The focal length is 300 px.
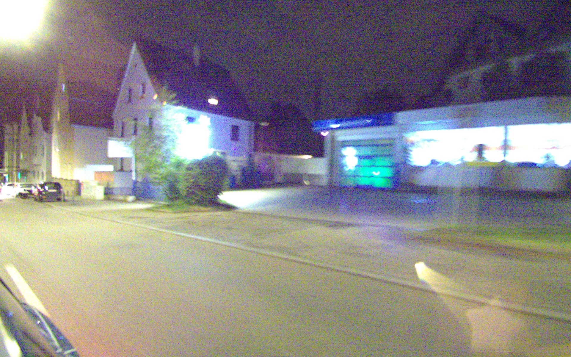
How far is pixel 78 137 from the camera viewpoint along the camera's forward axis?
29.6 m

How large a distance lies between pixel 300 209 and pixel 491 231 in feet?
22.9

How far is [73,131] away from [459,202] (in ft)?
110

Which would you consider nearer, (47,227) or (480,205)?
(47,227)

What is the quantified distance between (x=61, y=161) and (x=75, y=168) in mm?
5128

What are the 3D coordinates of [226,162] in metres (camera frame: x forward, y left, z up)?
(14.10, 2.58, 0.68)

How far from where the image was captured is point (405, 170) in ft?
57.0

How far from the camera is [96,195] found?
77.1 ft

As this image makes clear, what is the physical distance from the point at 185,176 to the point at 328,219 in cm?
683

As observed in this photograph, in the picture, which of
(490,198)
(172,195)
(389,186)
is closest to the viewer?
(490,198)

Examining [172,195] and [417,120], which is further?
[417,120]

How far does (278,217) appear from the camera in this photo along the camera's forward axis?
11.0m

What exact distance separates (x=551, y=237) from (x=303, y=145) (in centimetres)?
4171

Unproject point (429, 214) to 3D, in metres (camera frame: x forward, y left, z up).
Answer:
(10.03, -5.00, -1.23)

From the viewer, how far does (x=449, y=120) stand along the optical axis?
15.6 meters

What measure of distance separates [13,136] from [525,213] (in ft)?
252

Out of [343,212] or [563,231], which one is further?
[343,212]

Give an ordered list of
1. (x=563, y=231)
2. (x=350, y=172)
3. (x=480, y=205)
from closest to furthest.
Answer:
(x=563, y=231) → (x=480, y=205) → (x=350, y=172)

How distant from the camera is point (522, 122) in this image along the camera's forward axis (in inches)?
540

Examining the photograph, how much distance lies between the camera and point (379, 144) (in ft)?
61.1

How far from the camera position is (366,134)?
19.2 m

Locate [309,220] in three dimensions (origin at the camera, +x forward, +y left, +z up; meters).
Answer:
(10.06, -0.98, -1.41)

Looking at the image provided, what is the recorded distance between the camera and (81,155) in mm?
29833
